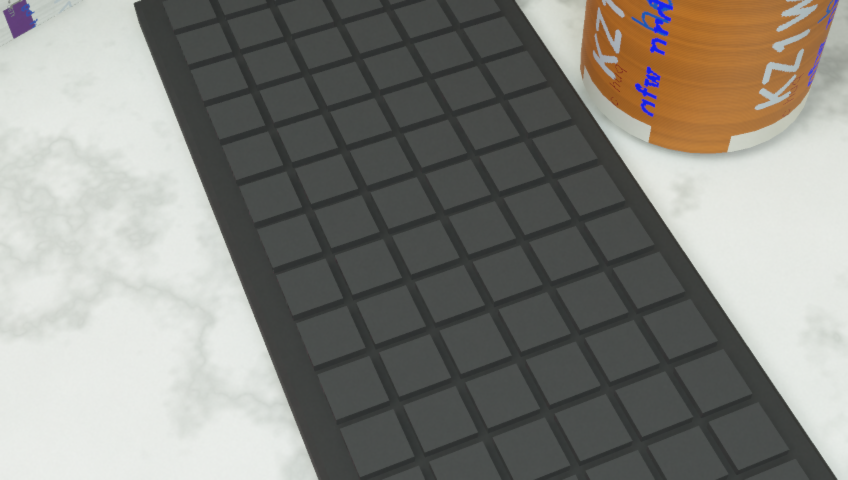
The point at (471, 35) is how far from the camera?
17.2 inches
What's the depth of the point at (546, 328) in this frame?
14.3 inches
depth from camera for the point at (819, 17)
15.0 inches
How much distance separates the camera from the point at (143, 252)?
15.9 inches
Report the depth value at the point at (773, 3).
14.3 inches
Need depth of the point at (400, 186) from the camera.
15.6 inches
